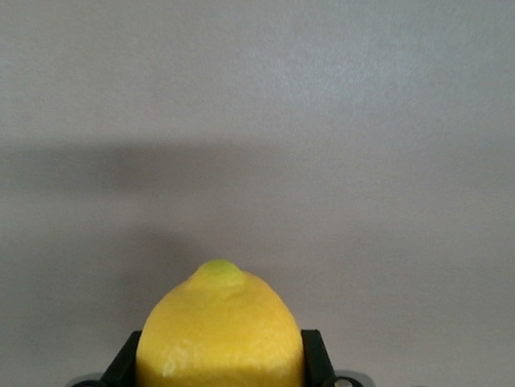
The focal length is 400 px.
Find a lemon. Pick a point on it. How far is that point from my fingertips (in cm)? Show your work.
Where the fingertips would meet: pixel (225, 347), depth ≈ 16.4 cm
Lemon: pixel (221, 357), depth ≈ 12.5 cm
Ahead = object depth - fingertip depth = 12.5 - 16.4 = -3.9 cm
Right of the fingertips ≈ 0.1 cm
Down from the fingertips ≈ -1.1 cm
Total distance = √(ahead² + right² + down²) = √((-3.9)² + 0.1² + (-1.1)²) = 4.1 cm
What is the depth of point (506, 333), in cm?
26.8
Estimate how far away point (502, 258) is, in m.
0.256
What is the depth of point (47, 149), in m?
0.238
